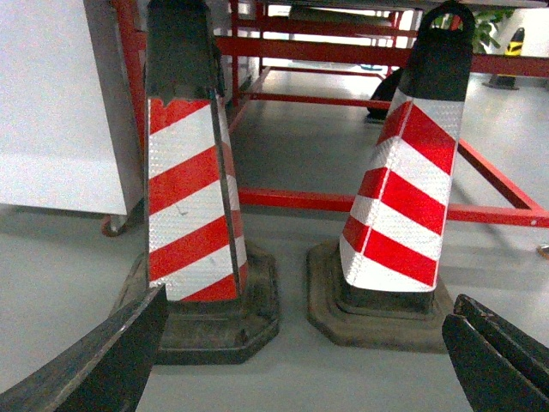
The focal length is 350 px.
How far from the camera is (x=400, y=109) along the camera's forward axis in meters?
0.646

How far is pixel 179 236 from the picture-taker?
654mm

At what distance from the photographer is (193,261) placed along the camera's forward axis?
679mm

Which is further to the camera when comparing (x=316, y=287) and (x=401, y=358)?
(x=316, y=287)

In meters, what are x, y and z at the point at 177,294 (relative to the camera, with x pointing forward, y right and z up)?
(0.711, -0.212, -0.169)

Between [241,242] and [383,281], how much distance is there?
32.8cm

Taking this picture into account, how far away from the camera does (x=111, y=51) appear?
0.835m

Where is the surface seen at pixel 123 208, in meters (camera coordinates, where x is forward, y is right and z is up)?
(0.986, -0.447, 0.014)

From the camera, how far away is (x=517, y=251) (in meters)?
1.091

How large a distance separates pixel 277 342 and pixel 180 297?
0.770ft

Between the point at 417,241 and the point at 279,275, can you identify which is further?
the point at 279,275

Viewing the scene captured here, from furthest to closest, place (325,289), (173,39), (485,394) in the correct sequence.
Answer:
(325,289)
(173,39)
(485,394)

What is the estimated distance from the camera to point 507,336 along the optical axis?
0.265 feet

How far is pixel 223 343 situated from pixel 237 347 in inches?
1.13

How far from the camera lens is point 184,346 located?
680 mm

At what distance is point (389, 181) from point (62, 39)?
2.569 ft

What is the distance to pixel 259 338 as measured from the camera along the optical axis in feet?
2.336
